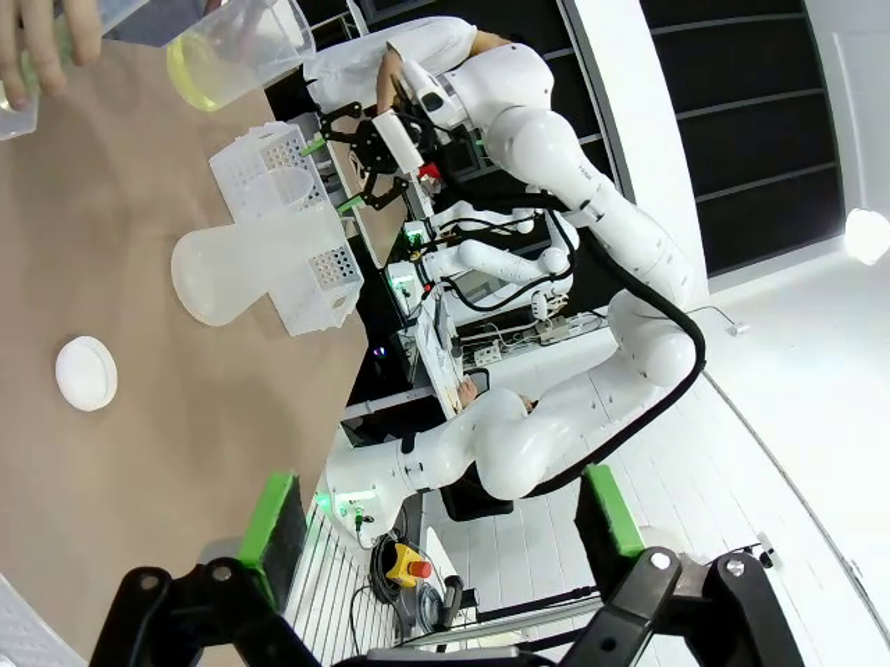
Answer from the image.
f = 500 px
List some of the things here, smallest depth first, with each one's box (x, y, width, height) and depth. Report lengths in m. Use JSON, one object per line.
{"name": "white round lid", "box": [56, 336, 61, 75], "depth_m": 0.300}
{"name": "translucent plastic cup", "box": [171, 203, 172, 124], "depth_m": 0.454}
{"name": "white plastic basket", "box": [210, 122, 153, 214], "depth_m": 0.576}

